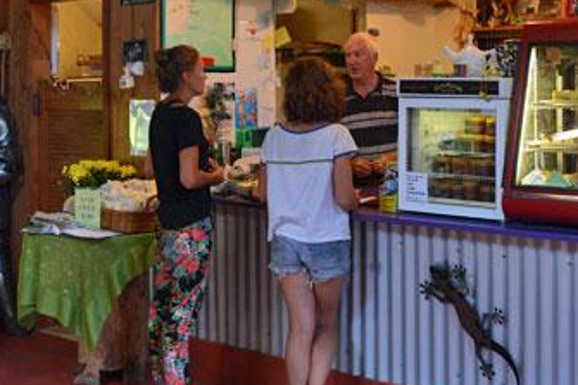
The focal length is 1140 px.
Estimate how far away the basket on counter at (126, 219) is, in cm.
605.1
